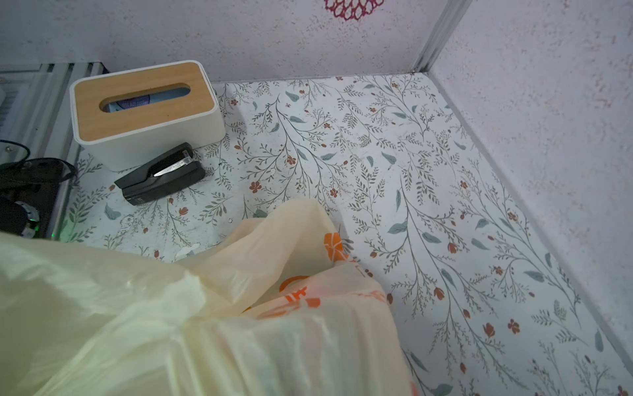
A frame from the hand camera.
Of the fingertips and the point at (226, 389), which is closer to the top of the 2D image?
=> The fingertips are nearer the top of the 2D image than the point at (226, 389).
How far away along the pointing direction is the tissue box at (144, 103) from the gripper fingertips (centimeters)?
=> Something like 29 cm.
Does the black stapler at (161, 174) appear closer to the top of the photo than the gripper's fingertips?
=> Yes.
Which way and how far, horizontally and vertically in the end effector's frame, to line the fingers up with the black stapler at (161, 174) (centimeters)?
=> Shift 22 cm left and 3 cm down.
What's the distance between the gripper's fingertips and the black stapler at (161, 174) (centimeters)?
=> Estimated at 31 cm.
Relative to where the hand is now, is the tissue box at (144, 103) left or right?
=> Left!
